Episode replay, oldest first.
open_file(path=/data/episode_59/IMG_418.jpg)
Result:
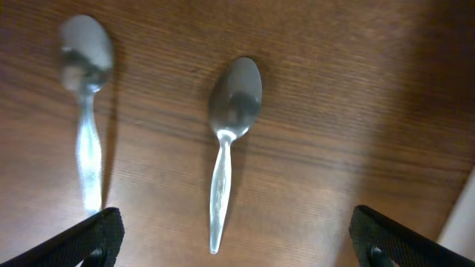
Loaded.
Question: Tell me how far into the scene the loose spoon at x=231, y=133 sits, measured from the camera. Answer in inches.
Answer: about 5.5 inches

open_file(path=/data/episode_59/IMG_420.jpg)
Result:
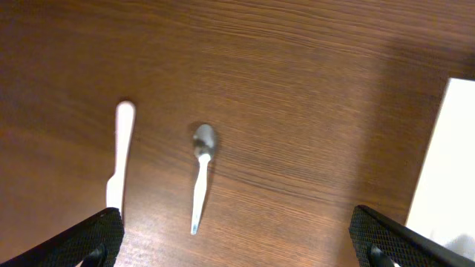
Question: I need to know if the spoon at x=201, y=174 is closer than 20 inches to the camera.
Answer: yes

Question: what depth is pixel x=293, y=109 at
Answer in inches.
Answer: about 10.3 inches

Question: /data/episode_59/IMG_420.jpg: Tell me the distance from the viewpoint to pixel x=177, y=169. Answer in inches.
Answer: about 11.6 inches

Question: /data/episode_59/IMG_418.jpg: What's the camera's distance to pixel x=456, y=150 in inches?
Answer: about 5.5 inches

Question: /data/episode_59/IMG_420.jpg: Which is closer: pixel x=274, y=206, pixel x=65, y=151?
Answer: pixel x=274, y=206

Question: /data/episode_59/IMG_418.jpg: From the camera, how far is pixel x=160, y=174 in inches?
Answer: about 6.1 inches

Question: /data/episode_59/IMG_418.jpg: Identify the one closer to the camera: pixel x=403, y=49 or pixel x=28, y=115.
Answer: pixel x=403, y=49

